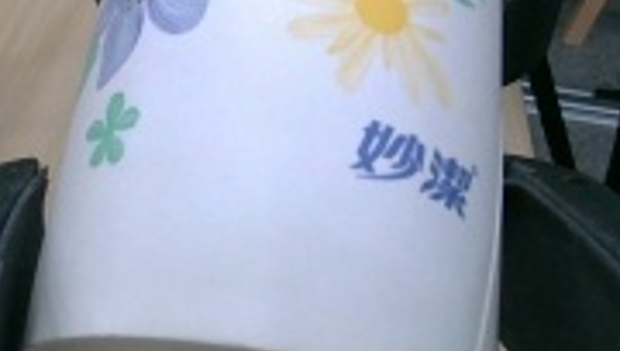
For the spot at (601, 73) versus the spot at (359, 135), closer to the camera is the spot at (359, 135).
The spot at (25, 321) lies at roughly 74mm from the camera.
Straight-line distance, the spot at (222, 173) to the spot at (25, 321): 28mm.
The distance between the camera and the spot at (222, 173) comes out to 64mm.
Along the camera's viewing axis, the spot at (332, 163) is 65mm out.
